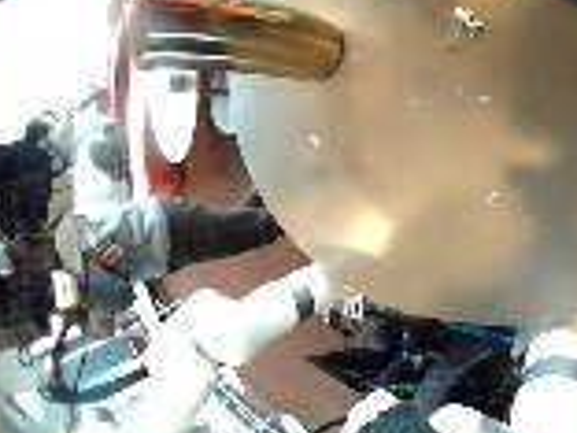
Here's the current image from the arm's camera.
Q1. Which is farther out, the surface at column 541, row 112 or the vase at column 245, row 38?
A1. the vase at column 245, row 38

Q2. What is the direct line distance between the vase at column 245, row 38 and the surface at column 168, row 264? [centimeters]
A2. 73.5 cm

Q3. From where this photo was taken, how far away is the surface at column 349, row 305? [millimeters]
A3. 590 mm

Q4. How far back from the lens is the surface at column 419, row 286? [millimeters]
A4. 369 mm

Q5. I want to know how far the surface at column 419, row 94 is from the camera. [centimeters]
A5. 32.0 cm

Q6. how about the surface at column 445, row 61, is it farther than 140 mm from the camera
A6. yep

